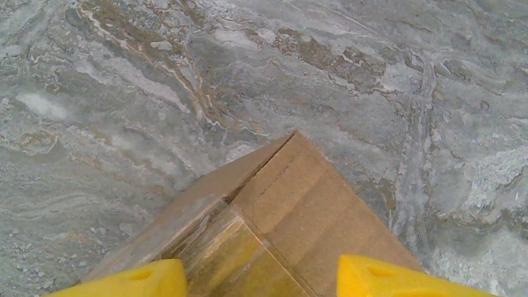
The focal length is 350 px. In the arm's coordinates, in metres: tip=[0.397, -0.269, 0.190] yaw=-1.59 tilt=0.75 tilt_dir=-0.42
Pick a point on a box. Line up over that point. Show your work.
Box: pixel (259, 232)
Going straight down, the gripper lands at: (248, 272)
Gap right in the picture ~ 0.004 m
Gap up in the picture ~ 0.011 m
Picture right, in the arm's axes = (cos(yaw), sin(yaw)) = (cos(-1.59), sin(-1.59)) = (-0.019, -1.000)
Picture up, in the arm's axes = (-sin(yaw), cos(yaw)) = (1.000, -0.019)
Move = gap right * picture right + gap up * picture up = 0.004 * (-0.019, -1.000) + 0.011 * (1.000, -0.019) = (0.011, -0.004) m
Target = tip + move = (0.397, -0.269) + (0.011, -0.004) = (0.408, -0.273) m
Distance to move = sqrt(0.011**2 + (-0.004)**2) = 0.012 m
Already lined up (within 0.02 m)? 0.012 < 0.02, so yes
